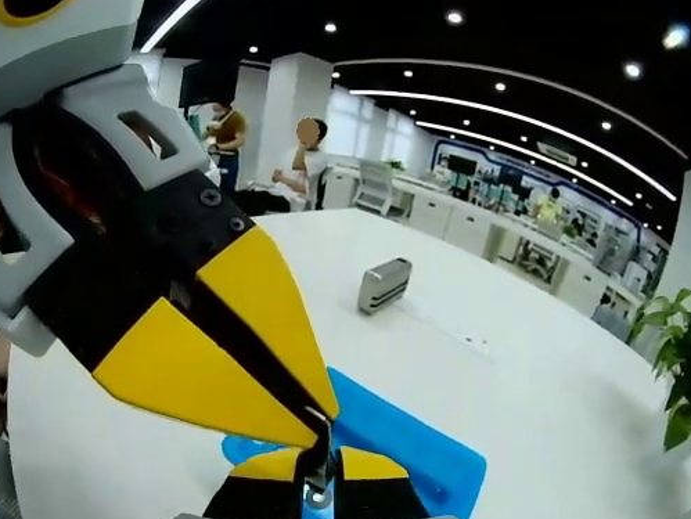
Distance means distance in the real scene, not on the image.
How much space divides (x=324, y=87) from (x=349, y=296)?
13.560 ft

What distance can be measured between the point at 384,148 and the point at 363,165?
3092 mm

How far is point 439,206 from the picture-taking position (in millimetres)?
2523

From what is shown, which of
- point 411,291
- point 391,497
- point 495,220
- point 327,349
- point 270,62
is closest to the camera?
point 391,497

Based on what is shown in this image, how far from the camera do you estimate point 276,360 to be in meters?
0.06

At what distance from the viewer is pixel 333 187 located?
3.20 meters

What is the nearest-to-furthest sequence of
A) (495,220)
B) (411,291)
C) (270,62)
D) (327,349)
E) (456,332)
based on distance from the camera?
(327,349) < (456,332) < (411,291) < (495,220) < (270,62)

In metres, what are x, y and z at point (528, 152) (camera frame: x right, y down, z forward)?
(3.630, -2.244, 4.718)

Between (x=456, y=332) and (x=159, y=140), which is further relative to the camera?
(x=456, y=332)

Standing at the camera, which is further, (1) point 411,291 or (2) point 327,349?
(1) point 411,291

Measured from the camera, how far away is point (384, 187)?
2807mm

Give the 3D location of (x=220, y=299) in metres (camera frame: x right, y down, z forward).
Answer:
(-0.024, 0.007, 0.053)

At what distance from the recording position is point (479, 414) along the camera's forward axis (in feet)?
0.92

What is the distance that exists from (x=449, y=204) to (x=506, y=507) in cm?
252.5

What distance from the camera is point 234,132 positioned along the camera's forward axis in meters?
2.15

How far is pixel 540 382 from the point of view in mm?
352

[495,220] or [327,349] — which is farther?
[495,220]

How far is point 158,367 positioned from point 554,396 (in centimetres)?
48.9

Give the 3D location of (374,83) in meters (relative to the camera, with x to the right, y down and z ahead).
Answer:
(0.561, -3.059, 4.382)

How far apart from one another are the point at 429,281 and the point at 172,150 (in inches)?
23.89

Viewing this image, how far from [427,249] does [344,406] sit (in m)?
0.69

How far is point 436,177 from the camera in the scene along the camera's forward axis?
15.667 ft

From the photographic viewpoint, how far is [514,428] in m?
0.26
